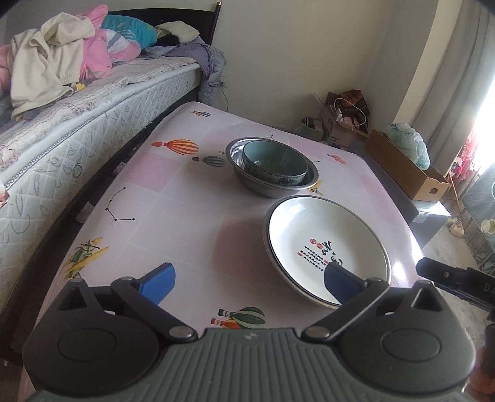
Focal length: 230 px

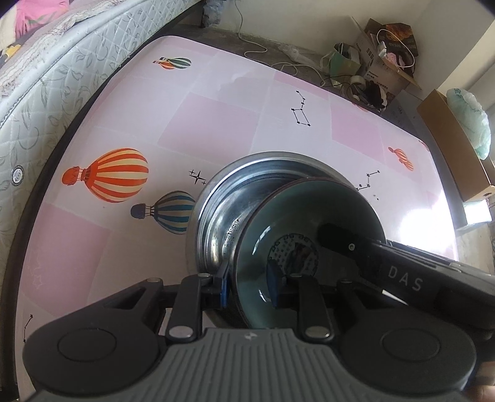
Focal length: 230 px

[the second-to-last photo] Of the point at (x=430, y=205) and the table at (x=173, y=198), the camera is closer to the table at (x=173, y=198).
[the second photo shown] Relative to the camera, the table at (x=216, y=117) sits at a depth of 0.261 m.
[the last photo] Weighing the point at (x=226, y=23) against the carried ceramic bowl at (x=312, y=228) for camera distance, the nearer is the carried ceramic bowl at (x=312, y=228).
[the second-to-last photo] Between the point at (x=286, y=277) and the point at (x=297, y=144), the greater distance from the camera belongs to the point at (x=297, y=144).
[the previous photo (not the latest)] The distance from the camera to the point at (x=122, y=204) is 0.293 m.
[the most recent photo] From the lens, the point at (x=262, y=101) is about 0.296 m away.
